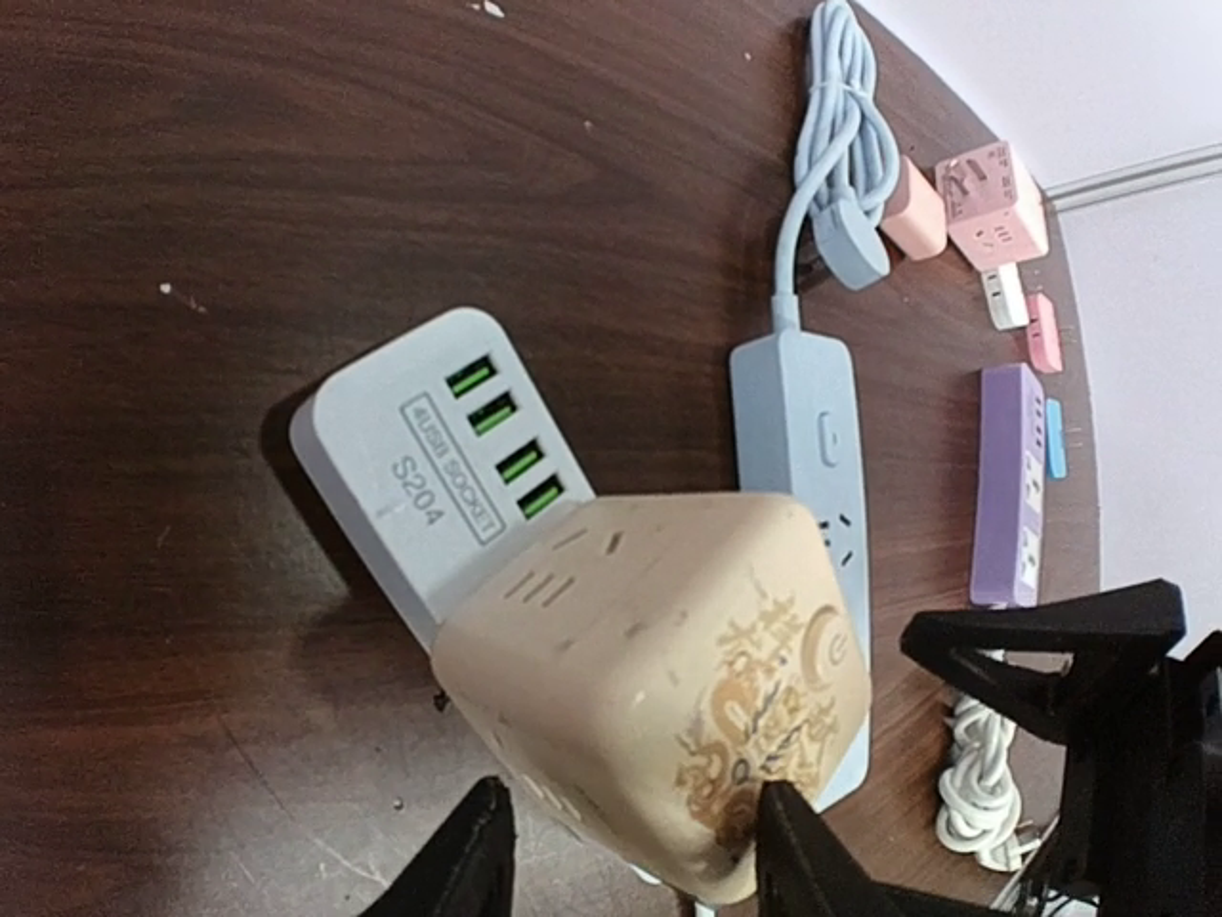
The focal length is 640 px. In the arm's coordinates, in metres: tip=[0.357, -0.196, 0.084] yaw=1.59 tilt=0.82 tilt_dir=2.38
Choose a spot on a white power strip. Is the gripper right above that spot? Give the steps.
White power strip: at (430, 444)
Spot straight below the gripper: (634, 809)
Offset right in the image ≈ -0.017 m
Offset up in the image ≈ 0.063 m
Image right, in the arm's axes = (cos(yaw), sin(yaw)) = (cos(1.59), sin(1.59)) = (-0.019, 1.000)
Image up, in the arm's axes = (-sin(yaw), cos(yaw)) = (-1.000, -0.019)
Move = offset right × image right + offset up × image up = -0.017 × (-0.019, 1.000) + 0.063 × (-1.000, -0.019) = (-0.063, -0.018) m
Goal = tip + move = (0.357, -0.196) + (-0.063, -0.018) = (0.294, -0.214) m
Length of the move = √((-0.063)² + (-0.018)²) = 0.066 m
Lined up (within 0.02 m)? 0.066 ≥ 0.02, so no
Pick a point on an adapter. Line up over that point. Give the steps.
Adapter: at (1007, 497)
Spot straight below the gripper: (634, 809)
Offset right in the image ≈ 0.333 m
Offset up in the image ≈ 0.073 m
Image right, in the arm's axes = (cos(yaw), sin(yaw)) = (cos(1.59), sin(1.59)) = (-0.019, 1.000)
Image up, in the arm's axes = (-sin(yaw), cos(yaw)) = (-1.000, -0.019)
Move = offset right × image right + offset up × image up = 0.333 × (-0.019, 1.000) + 0.073 × (-1.000, -0.019) = (-0.079, 0.332) m
Goal = tip + move = (0.357, -0.196) + (-0.079, 0.332) = (0.278, 0.136) m
Length of the move = √((-0.079)² + 0.332²) = 0.341 m
Lined up before moving (within 0.02 m)? 0.341 ≥ 0.02, so no
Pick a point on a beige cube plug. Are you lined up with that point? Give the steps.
Beige cube plug: at (659, 660)
Spot straight below the gripper: (634, 809)
Offset right in the image ≈ -0.005 m, ignoring height (the point only appears right of the landing spot because of the viewpoint)
Offset up in the image ≈ 0.027 m
Image right, in the arm's axes = (cos(yaw), sin(yaw)) = (cos(1.59), sin(1.59)) = (-0.019, 1.000)
Image up, in the arm's axes = (-sin(yaw), cos(yaw)) = (-1.000, -0.019)
Move = offset right × image right + offset up × image up = -0.005 × (-0.019, 1.000) + 0.027 × (-1.000, -0.019) = (-0.027, -0.006) m
Goal = tip + move = (0.357, -0.196) + (-0.027, -0.006) = (0.330, -0.202) m
Length of the move = √((-0.027)² + (-0.006)²) = 0.028 m
Lined up (within 0.02 m)? 0.028 ≥ 0.02, so no
